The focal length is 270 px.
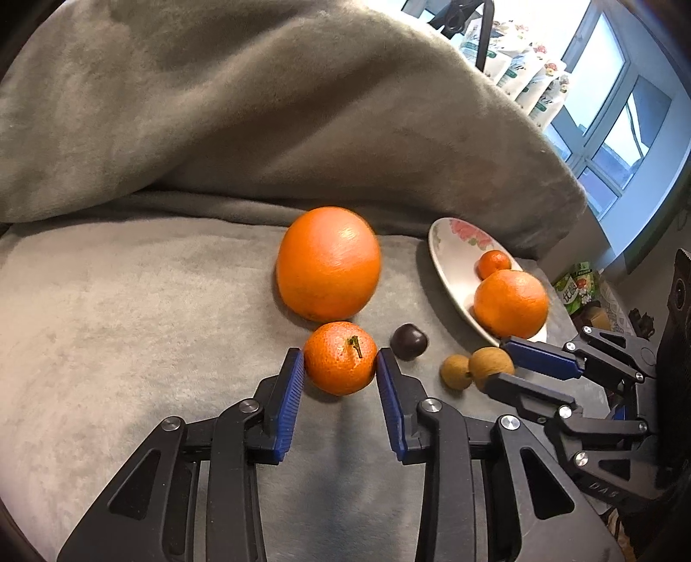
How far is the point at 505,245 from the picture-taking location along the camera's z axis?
1.179 feet

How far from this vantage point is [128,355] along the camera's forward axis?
105 millimetres

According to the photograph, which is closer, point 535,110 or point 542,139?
point 542,139

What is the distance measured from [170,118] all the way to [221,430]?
16.1cm

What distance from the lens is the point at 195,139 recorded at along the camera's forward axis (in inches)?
5.02

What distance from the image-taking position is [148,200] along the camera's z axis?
157mm

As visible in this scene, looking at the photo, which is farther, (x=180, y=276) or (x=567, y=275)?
(x=567, y=275)

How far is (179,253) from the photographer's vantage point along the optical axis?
0.15 meters

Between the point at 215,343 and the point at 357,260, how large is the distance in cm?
9.1

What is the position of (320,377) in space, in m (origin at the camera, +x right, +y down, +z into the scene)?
(-0.009, 0.041, 0.117)

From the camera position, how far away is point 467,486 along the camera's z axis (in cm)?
4.4

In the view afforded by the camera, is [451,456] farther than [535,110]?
No

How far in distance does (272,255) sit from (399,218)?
145 mm

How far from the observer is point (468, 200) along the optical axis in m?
0.26

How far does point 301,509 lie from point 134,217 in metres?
0.22

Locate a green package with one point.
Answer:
[572, 288]

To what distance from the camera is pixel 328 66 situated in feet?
0.39

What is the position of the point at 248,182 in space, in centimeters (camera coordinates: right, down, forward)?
(-7.0, -7.9, 18.3)
